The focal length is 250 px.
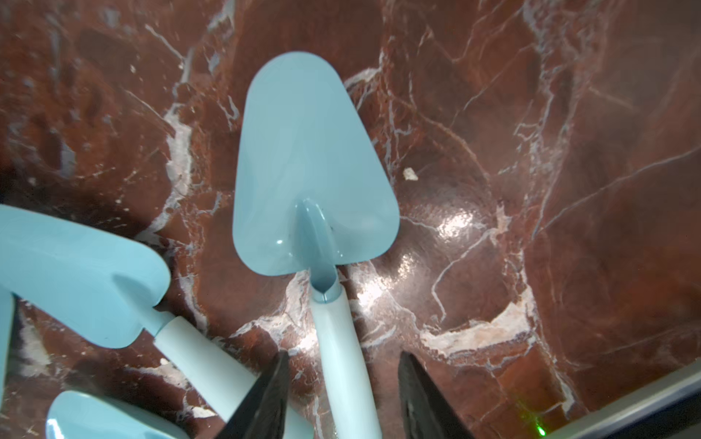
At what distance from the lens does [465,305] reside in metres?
0.140

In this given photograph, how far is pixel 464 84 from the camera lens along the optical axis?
0.112m

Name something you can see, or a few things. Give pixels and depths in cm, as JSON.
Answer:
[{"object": "blue shovel", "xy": [310, 159], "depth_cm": 11.9}]

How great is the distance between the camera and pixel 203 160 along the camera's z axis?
4.84 inches

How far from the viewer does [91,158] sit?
0.124 meters

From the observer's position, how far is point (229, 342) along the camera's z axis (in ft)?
0.496

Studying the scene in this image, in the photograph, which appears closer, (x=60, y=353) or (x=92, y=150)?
(x=92, y=150)

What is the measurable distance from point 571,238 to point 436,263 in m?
0.067

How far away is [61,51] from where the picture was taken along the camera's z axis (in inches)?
4.40

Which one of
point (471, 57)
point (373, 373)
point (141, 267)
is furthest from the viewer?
point (373, 373)

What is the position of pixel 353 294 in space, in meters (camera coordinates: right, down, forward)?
(0.002, 0.040, 0.140)

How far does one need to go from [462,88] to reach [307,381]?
175 mm

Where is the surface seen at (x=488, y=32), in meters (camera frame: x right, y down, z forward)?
(0.058, -0.073, 0.107)

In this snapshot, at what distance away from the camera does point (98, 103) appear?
0.384 feet

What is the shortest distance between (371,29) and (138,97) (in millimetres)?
114

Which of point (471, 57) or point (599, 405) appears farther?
point (599, 405)

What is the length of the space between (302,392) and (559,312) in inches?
6.24

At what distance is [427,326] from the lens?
0.144m
